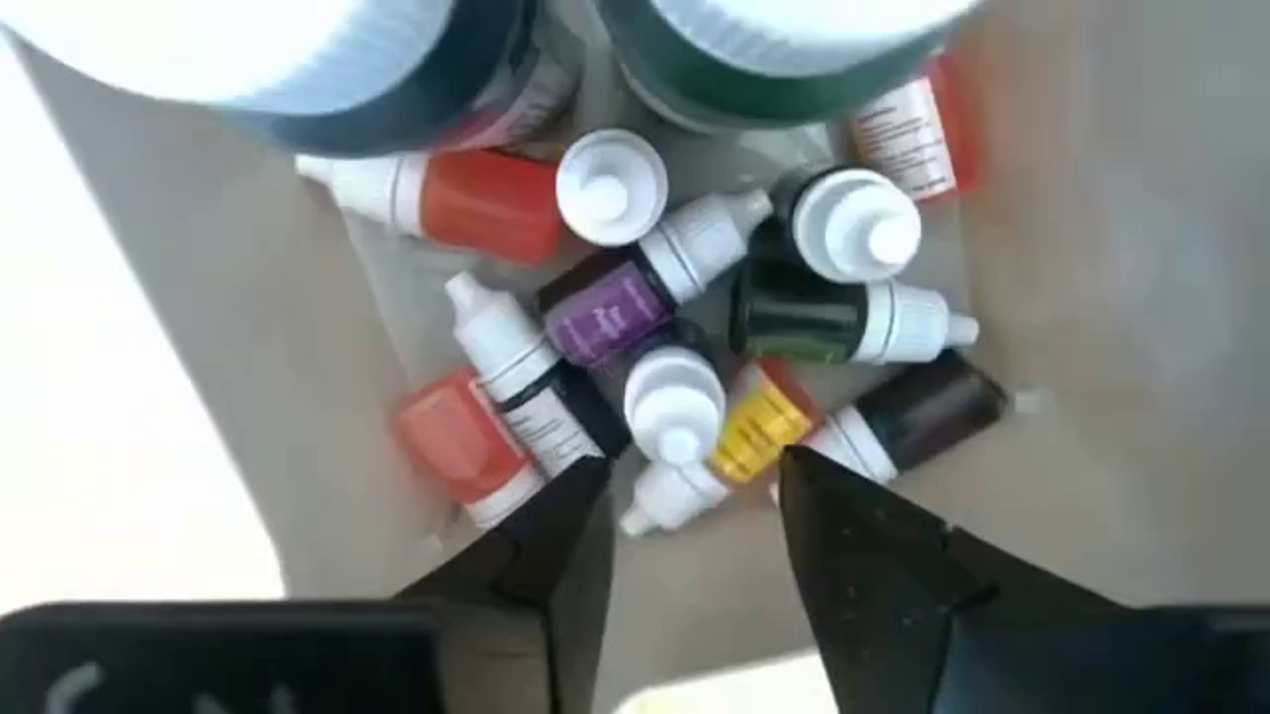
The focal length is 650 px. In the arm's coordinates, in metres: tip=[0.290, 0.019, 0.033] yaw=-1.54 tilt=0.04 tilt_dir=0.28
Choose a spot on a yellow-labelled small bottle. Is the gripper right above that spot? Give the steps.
Yellow-labelled small bottle: at (753, 431)
Spot straight below the gripper: (701, 469)
Error right in the picture ≈ 0.012 m
Error up in the picture ≈ -0.001 m
Picture right, in the arm's axes = (cos(yaw), sin(yaw)) = (cos(-1.54), sin(-1.54)) = (0.031, -1.000)
Picture up, in the arm's axes = (-sin(yaw), cos(yaw)) = (1.000, 0.031)
Move = error right × picture right + error up × picture up = 0.012 × (0.031, -1.000) + (-0.001) × (1.000, 0.031) = (-0.001, -0.012) m
Goal = tip + move = (0.290, 0.019) + (-0.001, -0.012) = (0.289, 0.007) m
Distance to move = √((-0.001)² + (-0.012)²) = 0.012 m
Lined up (within 0.02 m)? 0.012 < 0.02, so yes
